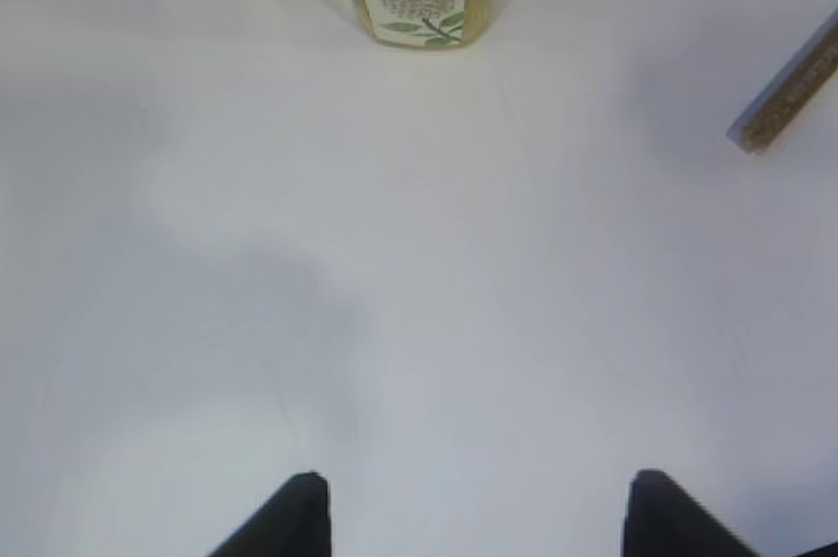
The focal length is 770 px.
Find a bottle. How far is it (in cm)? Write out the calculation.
Position in the image: (422, 3)
Endpoints: (356, 11), (491, 11)
Apparent size = 491 − 356 = 135 px
True size ≈ 5.5 cm
Distance = focal length × true size / apparent size = 770 × 5.5 / 135 = 31.4 cm
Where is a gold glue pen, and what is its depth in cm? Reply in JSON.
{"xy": [824, 58], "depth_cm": 33.3}
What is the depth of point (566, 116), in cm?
34.1
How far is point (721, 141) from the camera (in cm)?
34.1
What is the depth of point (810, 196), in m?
0.341
